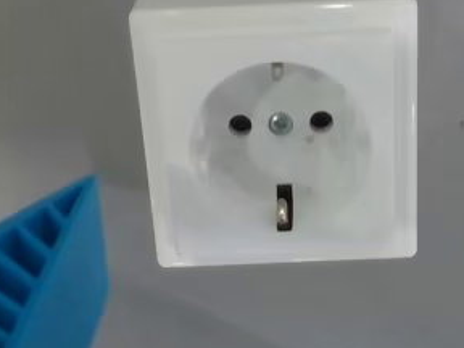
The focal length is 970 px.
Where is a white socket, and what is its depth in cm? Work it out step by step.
Location: (276, 70)
Edge pixels: (143, 118), (415, 106)
Size in pixels = sqrt((415 - 143)^2 + (118 - 106)^2) = 272 px
Physical size: about 5.9 cm
Depth = focal length * physical size / size in pixels = 970 * 5.9 / 272 = 21.0 cm
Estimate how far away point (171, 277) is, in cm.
28.3
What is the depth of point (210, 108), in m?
0.22
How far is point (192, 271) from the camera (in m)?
0.28
